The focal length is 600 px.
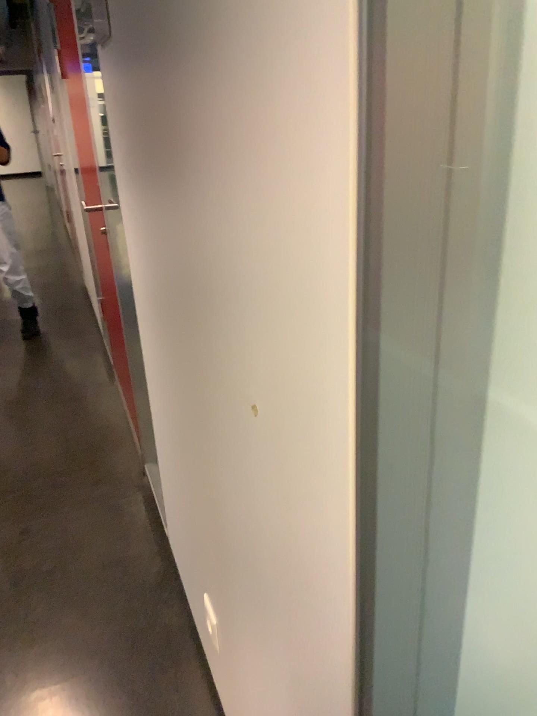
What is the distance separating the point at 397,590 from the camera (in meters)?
0.44

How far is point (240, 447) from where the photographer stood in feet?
2.40

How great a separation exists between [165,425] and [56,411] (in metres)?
1.83

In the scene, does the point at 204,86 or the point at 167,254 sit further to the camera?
the point at 167,254

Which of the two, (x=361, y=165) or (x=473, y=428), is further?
(x=473, y=428)

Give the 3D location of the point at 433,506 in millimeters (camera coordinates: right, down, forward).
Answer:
(118, 111, 424)

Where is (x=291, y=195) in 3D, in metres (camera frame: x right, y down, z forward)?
(0.02, -0.11, 0.44)

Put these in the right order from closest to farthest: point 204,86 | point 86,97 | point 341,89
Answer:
point 341,89 < point 204,86 < point 86,97

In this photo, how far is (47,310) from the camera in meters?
4.41

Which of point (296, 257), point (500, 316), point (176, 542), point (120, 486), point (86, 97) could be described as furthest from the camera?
point (120, 486)

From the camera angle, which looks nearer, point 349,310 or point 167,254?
point 349,310

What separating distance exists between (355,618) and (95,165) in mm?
1771

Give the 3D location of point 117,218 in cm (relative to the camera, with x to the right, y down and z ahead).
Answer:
(-53, -47, 213)

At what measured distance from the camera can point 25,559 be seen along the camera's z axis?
78.3 inches

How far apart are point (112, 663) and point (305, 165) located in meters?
1.59

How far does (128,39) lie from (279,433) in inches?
31.5

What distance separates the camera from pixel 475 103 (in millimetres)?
352

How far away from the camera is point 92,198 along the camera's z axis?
200cm

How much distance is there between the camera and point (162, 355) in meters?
1.25

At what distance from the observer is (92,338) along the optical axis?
3.89 m

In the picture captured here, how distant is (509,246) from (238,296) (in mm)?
301

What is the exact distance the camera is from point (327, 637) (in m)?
0.54

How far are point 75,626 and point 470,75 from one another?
5.90 feet
